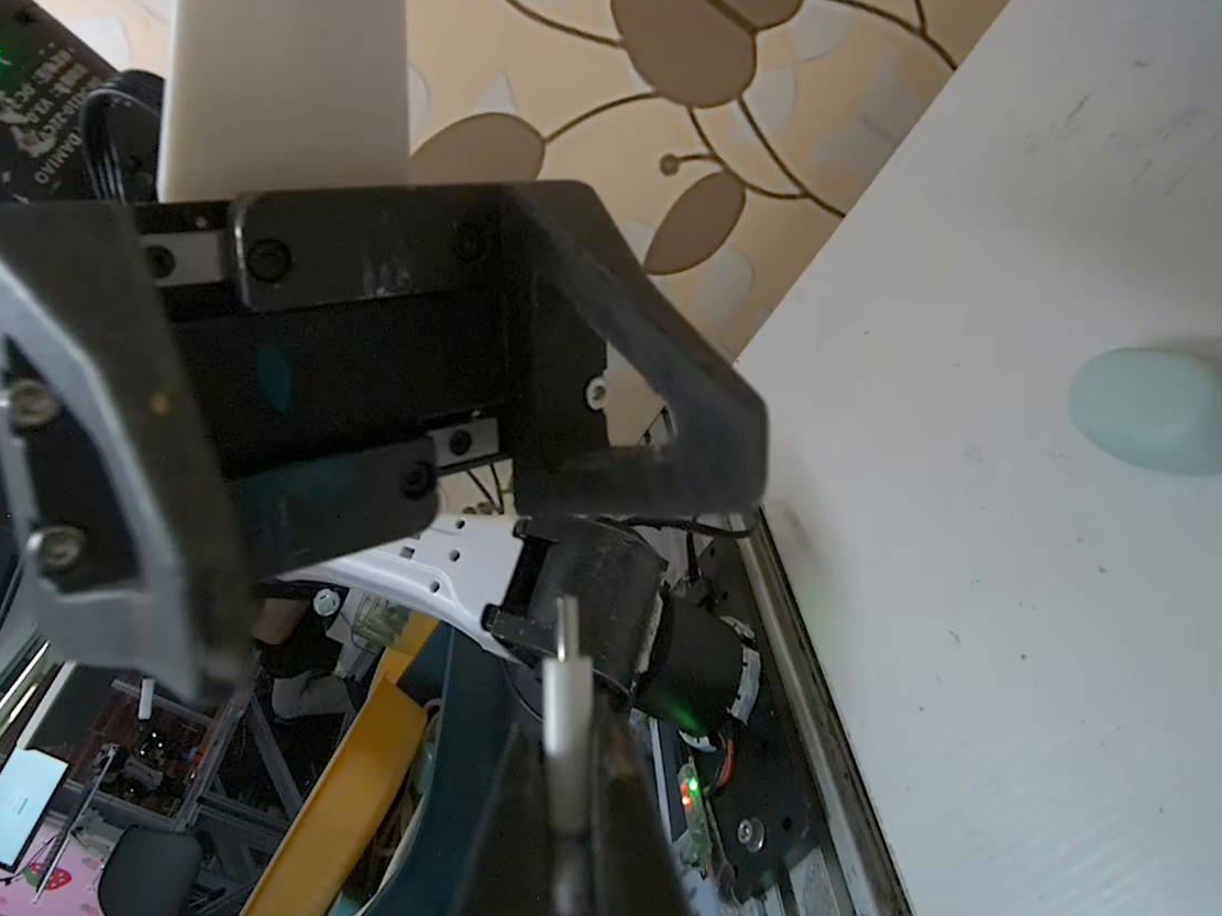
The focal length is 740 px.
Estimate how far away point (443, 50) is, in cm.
58.4
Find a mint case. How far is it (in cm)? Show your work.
Position in the image: (1166, 409)
Endpoints: (1151, 469), (1180, 352)
Span in pixels = √((1180 - 1151)² + (469 - 352)²) = 121 px
Actual span ≈ 4.3 cm
Depth = focal length · actual span / span in pixels = 740 · 4.3 / 121 = 26.3 cm
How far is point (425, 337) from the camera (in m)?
0.17
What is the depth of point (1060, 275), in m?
0.36
